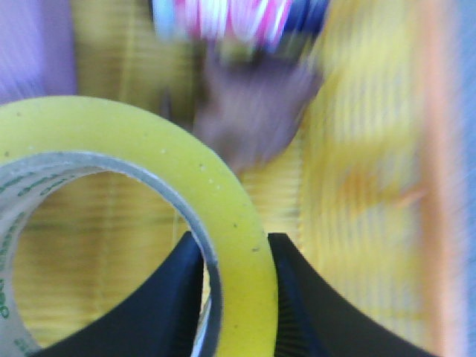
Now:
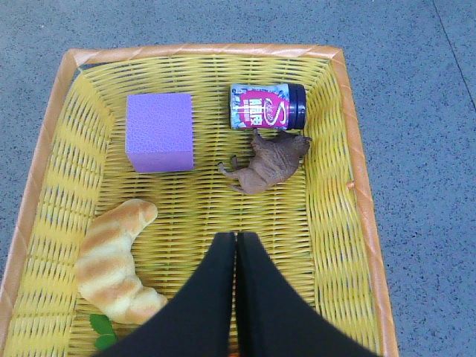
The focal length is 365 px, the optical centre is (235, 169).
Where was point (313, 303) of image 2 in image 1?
out of view
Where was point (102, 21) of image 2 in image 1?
out of view
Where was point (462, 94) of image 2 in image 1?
out of view
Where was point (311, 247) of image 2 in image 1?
hidden
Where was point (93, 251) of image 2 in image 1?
out of view
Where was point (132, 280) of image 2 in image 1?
out of view
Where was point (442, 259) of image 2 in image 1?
out of view
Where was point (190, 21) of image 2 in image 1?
out of view
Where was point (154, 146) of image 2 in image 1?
out of view
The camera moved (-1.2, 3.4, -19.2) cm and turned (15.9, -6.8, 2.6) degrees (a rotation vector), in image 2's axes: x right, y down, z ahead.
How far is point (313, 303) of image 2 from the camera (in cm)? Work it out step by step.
Match in image 1: out of view, so can't triangulate
Depth: about 33.7 cm
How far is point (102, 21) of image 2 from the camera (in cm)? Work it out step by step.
Match in image 1: out of view, so can't triangulate
Depth: about 47.9 cm
